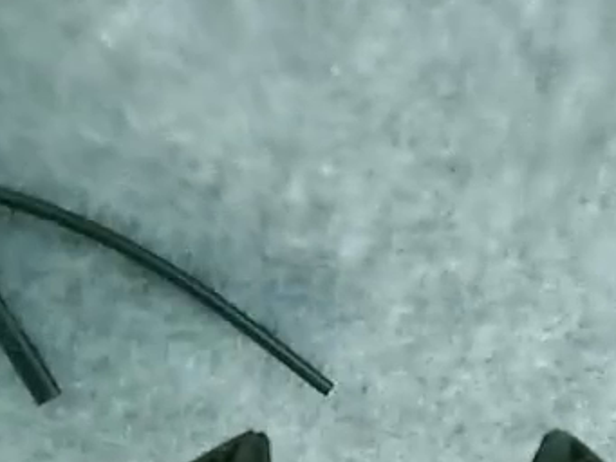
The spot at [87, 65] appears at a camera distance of 16.2 cm.
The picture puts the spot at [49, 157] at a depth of 16.3 cm.
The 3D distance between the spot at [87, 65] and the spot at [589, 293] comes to 10.9 cm.
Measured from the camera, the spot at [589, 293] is 16.3 cm away.
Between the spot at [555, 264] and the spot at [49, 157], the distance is 10.2 cm.
